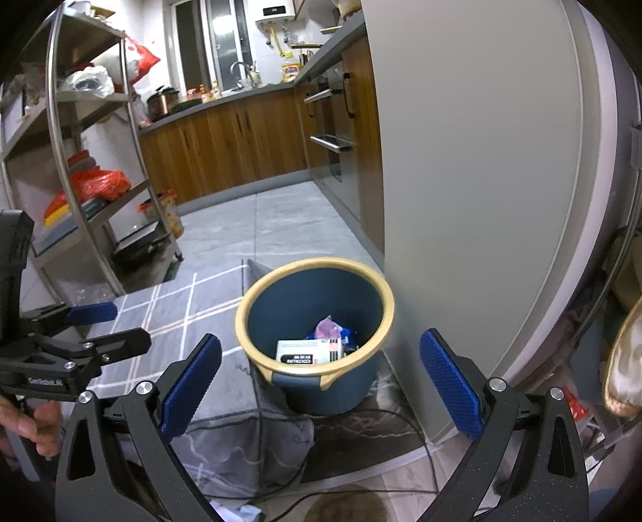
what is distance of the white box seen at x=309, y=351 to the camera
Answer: 45.0 centimeters or so.
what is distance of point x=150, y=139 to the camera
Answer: 131.5 centimeters or so.
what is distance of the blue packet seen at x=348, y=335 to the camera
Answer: 50.7 centimeters or so.
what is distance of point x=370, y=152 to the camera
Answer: 62.8 centimeters or so.
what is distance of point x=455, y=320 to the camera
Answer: 26.1 centimeters or so.
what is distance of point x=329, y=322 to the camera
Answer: 47.5 centimeters or so.
